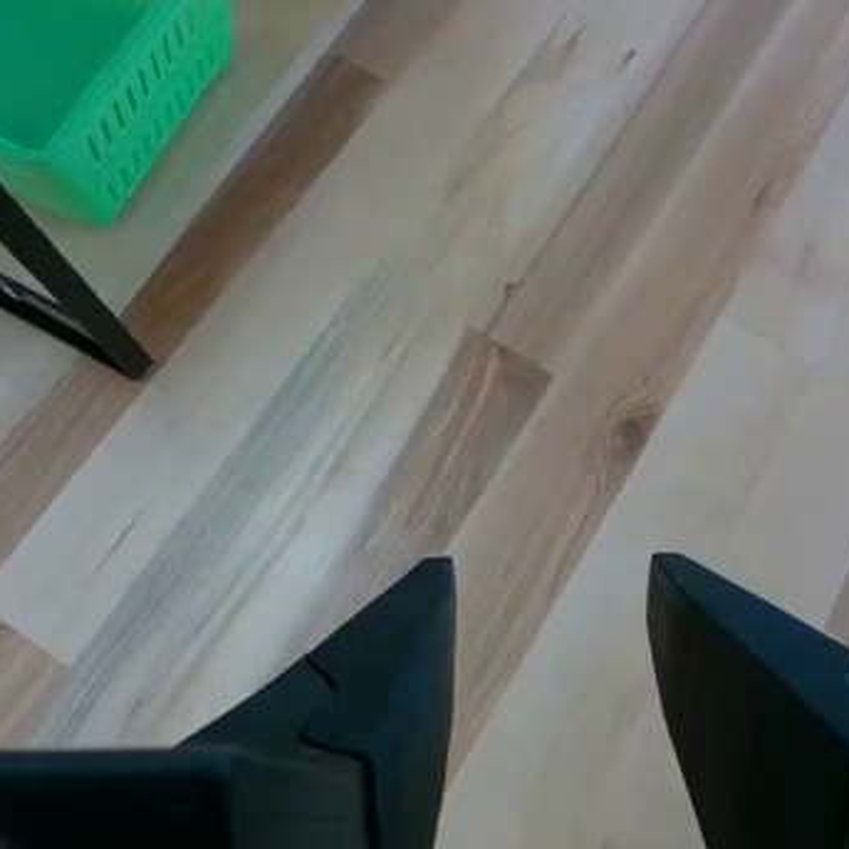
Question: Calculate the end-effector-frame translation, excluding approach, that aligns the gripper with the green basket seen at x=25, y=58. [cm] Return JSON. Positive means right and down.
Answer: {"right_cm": -19.2, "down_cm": -9.6}

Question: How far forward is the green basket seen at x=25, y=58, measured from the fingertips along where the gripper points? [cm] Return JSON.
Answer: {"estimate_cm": 25.7}

